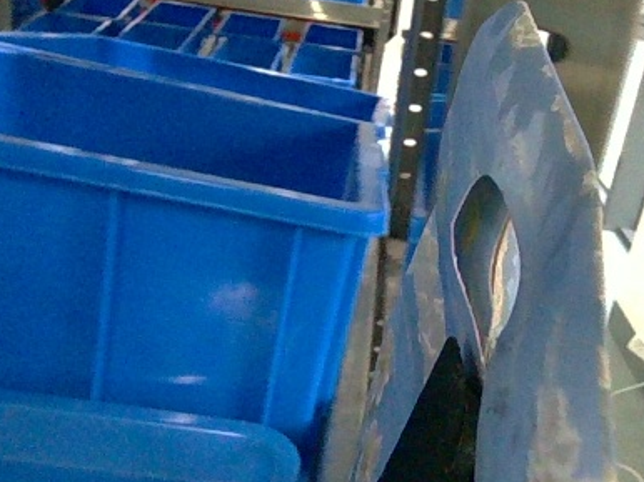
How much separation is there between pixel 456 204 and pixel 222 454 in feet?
1.090

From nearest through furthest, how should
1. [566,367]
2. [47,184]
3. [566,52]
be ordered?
[566,367], [566,52], [47,184]

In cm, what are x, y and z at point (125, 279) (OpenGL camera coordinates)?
(-10.7, -2.1, -39.3)

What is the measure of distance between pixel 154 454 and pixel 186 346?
0.206 ft

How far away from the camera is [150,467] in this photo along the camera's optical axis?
0.403 metres

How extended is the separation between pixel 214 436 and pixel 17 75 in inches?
18.85

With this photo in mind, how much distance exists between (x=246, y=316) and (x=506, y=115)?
32.3cm

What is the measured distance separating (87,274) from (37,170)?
63 mm

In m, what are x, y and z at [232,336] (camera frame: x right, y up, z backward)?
(-0.050, -0.055, -0.402)

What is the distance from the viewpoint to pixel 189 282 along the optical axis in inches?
15.42

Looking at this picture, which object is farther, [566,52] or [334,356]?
[334,356]

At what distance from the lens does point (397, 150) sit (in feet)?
2.773

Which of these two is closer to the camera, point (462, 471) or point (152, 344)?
point (462, 471)

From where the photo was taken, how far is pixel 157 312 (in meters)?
0.399

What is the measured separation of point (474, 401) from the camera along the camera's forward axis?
0.080 m

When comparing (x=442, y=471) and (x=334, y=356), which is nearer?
(x=442, y=471)

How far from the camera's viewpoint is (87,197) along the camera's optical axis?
376 millimetres

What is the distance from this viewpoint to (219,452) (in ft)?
1.312

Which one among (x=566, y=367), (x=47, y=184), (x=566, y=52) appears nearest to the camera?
(x=566, y=367)

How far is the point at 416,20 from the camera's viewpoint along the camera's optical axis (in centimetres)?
79.2

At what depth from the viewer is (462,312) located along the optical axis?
0.309ft

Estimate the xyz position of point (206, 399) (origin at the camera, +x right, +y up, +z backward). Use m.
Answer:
(-0.067, -0.094, -0.418)

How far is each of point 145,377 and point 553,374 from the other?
0.376m
